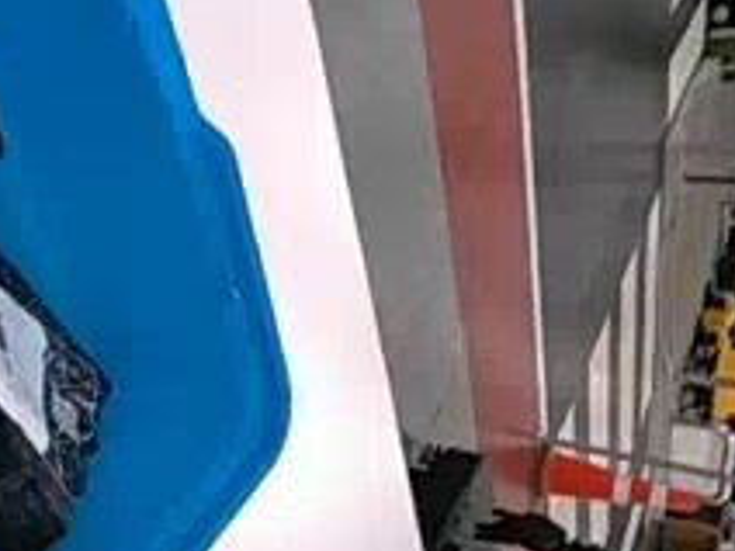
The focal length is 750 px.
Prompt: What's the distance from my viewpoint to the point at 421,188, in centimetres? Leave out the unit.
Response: 246.0

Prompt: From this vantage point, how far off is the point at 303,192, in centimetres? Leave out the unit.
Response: 41.2

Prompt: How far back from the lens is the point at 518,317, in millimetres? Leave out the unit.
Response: 3527

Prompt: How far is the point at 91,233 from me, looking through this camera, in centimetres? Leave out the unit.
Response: 24.8

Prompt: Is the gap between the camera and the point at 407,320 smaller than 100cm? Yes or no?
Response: no

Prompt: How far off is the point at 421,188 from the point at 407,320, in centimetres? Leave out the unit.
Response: 42.2

